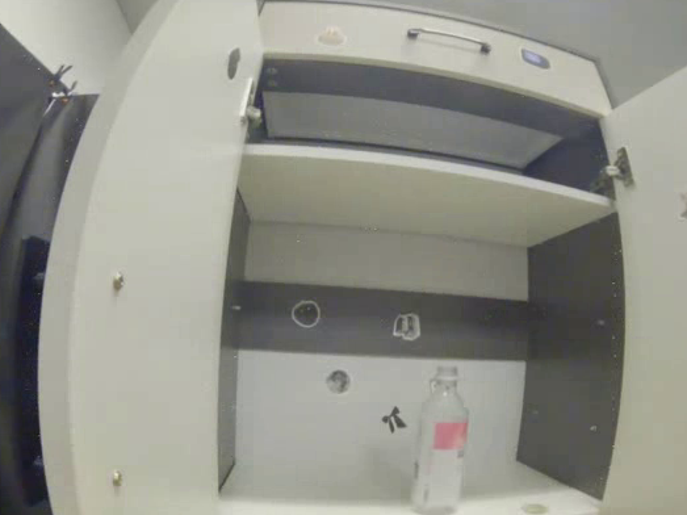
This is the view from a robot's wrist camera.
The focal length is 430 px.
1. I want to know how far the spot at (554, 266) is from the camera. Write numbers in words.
Fifteen inches
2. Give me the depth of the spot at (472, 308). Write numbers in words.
Fourteen inches
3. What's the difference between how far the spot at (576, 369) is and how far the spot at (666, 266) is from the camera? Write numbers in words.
Three inches
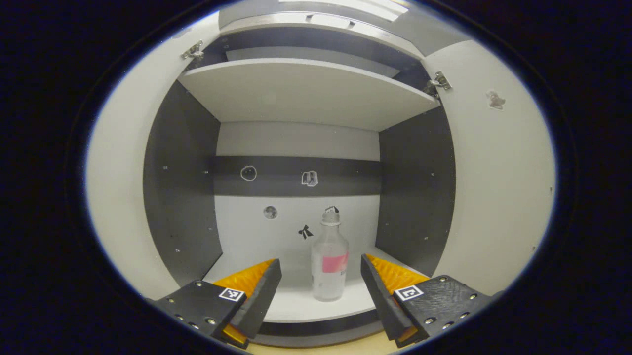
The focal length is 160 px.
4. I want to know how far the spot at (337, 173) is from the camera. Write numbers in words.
Fourteen inches
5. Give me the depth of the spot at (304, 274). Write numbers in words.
Twelve inches
